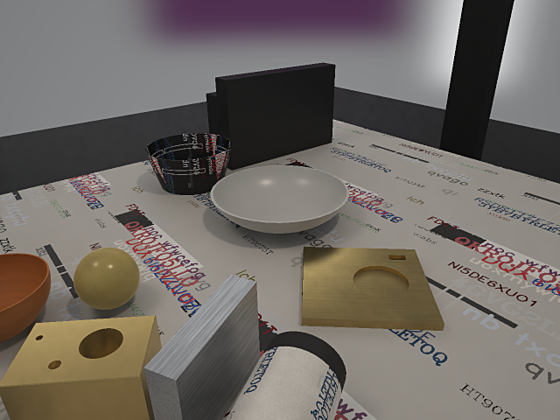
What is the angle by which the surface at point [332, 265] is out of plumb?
90 deg
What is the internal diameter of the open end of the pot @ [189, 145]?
12.3 cm
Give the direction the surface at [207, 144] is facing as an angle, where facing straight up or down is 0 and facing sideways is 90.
76 deg
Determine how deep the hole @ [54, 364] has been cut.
0.5 cm
